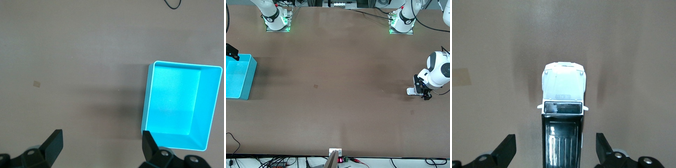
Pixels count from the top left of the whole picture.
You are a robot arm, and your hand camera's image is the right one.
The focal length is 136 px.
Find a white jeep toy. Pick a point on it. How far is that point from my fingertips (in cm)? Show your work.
Where the fingertips would meet: pixel (556, 136), depth ~ 16.4 cm
White jeep toy: pixel (563, 115), depth ~ 13.9 cm
Ahead = object depth - fingertip depth = 13.9 - 16.4 = -2.5 cm
Right of the fingertips ~ 0.9 cm
Down from the fingertips ~ -3.1 cm
Total distance = sqrt(ahead**2 + right**2 + down**2) = sqrt((-2.5)**2 + 0.9**2 + (-3.1)**2) = 4.1 cm
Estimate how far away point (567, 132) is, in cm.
14.1
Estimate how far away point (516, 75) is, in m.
0.179
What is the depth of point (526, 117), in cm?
19.2
